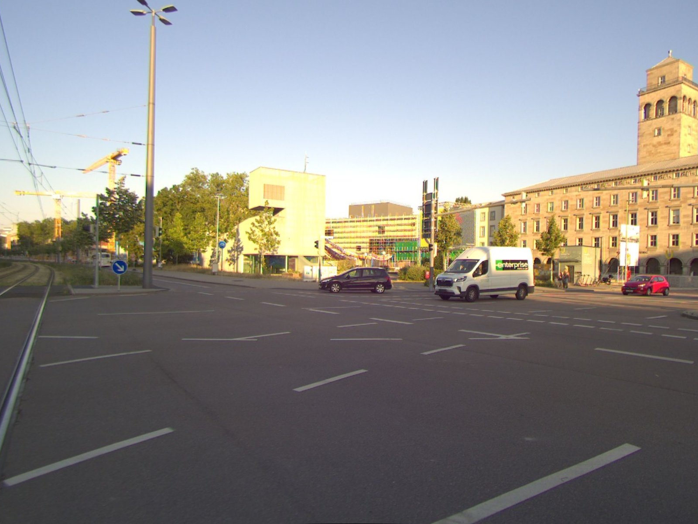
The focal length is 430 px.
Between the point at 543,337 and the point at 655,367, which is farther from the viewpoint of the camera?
the point at 543,337

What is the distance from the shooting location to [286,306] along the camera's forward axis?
50.1ft

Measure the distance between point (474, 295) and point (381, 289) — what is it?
6656mm

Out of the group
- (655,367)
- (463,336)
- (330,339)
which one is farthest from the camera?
(463,336)

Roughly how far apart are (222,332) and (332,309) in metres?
5.79

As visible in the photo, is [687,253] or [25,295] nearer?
[25,295]

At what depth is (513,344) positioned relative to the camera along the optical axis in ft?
28.3

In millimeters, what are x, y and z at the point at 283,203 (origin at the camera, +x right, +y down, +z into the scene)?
(-8727, -7547, 57524)

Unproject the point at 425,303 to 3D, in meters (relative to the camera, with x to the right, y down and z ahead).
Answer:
(3.30, 1.72, 18.32)

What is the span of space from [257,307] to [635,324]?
11.7 meters

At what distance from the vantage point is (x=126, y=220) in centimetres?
2698

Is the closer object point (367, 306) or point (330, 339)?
point (330, 339)

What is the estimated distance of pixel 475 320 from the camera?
1266 centimetres

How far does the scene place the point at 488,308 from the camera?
16749mm

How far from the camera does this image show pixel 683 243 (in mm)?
75732

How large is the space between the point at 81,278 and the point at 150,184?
676 centimetres

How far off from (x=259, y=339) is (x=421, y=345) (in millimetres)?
3175

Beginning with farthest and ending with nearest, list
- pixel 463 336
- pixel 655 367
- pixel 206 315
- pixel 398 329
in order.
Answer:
pixel 206 315
pixel 398 329
pixel 463 336
pixel 655 367

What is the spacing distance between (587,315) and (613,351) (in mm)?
7468

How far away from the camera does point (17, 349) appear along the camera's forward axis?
23.0 ft

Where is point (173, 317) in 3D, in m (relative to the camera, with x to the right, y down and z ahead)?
(-4.57, 1.39, 11.27)

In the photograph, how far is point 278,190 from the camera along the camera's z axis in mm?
57049

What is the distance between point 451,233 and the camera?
3512 cm
